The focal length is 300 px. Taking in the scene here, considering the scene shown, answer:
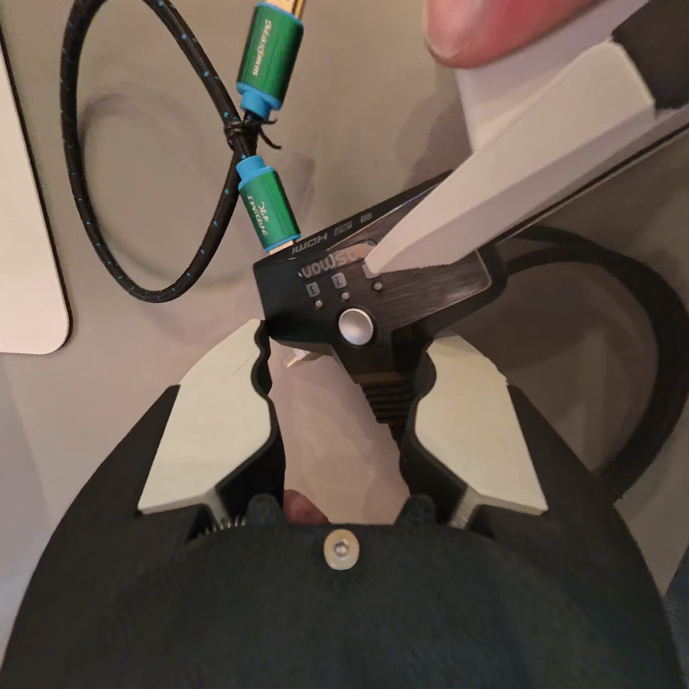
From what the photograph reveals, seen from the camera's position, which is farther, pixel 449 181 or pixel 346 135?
pixel 346 135

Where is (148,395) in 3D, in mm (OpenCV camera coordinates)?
(-138, 36, 210)

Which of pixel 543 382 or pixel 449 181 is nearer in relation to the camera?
pixel 449 181

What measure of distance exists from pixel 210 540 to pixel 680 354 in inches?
8.88

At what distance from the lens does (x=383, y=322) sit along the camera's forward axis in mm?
105

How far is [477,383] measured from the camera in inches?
3.49

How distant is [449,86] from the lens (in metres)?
0.14

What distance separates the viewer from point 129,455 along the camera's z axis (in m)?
0.07

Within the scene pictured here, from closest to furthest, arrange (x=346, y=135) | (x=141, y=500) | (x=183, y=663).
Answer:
(x=183, y=663) → (x=141, y=500) → (x=346, y=135)

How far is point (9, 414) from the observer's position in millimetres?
232

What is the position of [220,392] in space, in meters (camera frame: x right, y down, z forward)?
(-0.036, 0.014, 0.086)

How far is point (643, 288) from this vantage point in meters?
0.15

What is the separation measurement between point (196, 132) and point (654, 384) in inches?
11.08

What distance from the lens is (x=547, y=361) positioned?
0.543ft

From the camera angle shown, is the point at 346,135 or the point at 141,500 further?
the point at 346,135

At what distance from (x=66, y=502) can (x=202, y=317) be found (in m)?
0.22

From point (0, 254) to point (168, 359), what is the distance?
0.410 ft

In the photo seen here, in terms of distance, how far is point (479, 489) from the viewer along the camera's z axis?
0.06 metres

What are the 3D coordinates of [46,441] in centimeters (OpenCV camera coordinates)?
(-23.6, 7.7, 23.5)

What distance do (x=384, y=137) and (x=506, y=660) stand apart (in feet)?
0.59

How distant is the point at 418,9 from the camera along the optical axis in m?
0.13

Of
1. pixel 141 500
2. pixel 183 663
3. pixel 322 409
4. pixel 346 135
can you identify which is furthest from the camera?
pixel 322 409

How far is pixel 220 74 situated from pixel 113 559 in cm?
20.1
